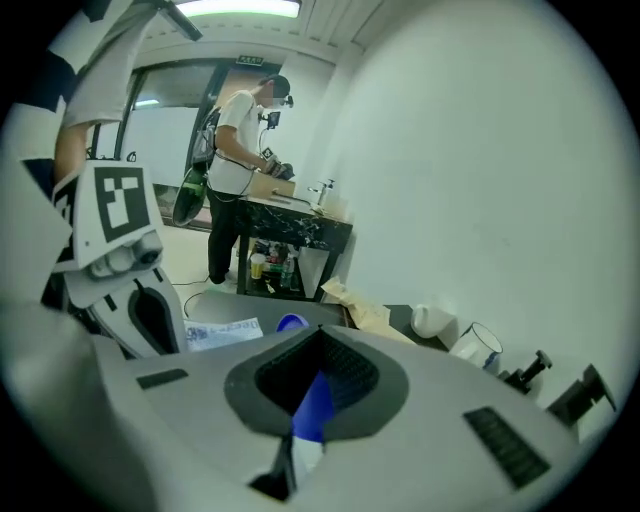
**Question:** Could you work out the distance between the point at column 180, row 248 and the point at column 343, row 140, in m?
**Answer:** ~1.959 m

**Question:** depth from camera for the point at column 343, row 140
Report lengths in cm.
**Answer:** ~100.3 cm

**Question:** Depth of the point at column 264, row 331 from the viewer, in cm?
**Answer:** ~19.4 cm

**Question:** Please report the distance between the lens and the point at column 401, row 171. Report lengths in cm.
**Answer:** ~45.5 cm

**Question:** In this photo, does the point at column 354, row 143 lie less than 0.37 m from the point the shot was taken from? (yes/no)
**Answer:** No

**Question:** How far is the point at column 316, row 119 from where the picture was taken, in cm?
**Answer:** ~124.2 cm

